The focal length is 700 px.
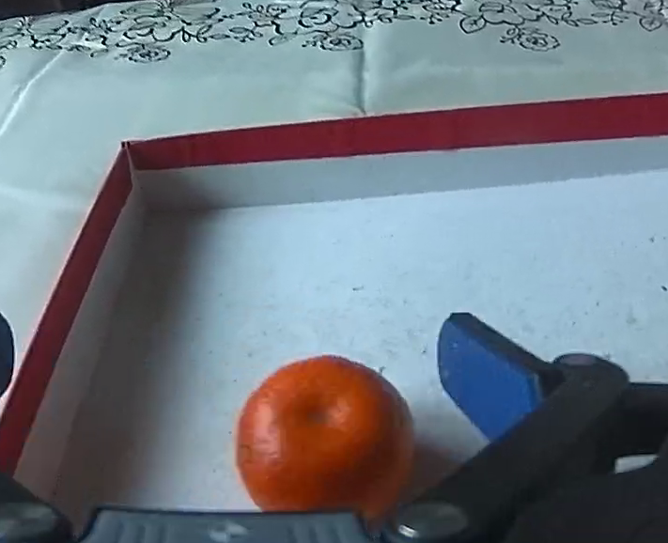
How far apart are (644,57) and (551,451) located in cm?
35.3

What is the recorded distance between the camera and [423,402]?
20.7 centimetres

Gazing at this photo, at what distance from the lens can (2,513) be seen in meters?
0.06

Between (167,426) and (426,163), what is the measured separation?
14.3 cm

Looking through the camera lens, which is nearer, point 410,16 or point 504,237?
point 504,237

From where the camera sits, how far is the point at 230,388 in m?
0.21

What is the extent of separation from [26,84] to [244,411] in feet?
1.01

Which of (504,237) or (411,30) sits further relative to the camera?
(411,30)

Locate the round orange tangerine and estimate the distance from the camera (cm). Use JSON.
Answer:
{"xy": [323, 434], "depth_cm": 16.3}

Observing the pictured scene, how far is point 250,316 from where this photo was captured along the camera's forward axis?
0.24 metres

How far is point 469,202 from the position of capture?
274 mm

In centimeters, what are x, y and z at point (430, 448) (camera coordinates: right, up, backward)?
(2.8, -5.1, -19.4)

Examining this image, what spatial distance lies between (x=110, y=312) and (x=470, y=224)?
0.450 feet

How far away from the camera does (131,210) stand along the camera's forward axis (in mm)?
268

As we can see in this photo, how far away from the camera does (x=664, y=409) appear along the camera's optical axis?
0.10m

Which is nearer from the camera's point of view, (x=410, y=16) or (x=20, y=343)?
(x=20, y=343)

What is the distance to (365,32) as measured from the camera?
16.15 inches

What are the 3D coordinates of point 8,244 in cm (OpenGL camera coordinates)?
(-13.8, 0.8, -27.6)

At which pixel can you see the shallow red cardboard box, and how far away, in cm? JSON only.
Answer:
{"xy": [435, 127], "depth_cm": 27.1}
